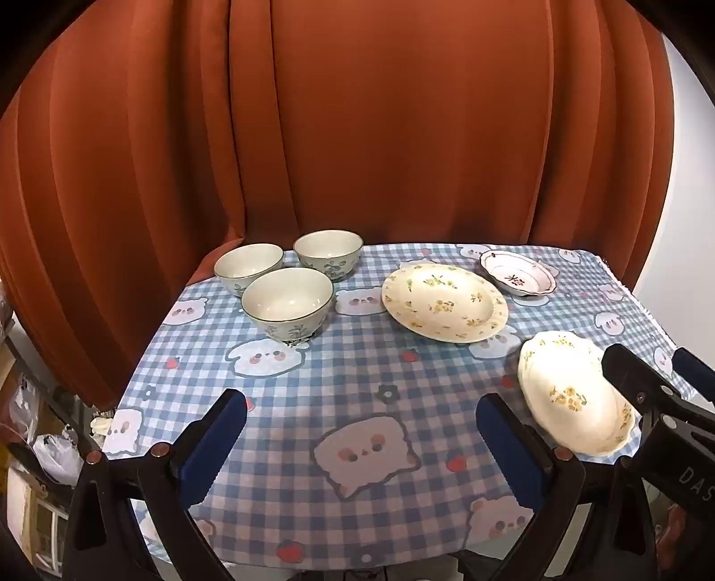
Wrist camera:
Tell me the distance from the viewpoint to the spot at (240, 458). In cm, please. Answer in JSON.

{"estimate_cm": 24.3}

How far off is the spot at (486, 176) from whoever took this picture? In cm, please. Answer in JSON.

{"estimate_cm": 53.3}

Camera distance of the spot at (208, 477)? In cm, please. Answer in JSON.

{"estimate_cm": 6.1}

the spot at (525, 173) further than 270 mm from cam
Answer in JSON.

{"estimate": true}

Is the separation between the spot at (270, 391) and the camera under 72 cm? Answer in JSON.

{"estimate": true}

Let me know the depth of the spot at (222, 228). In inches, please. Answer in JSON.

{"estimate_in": 22.5}

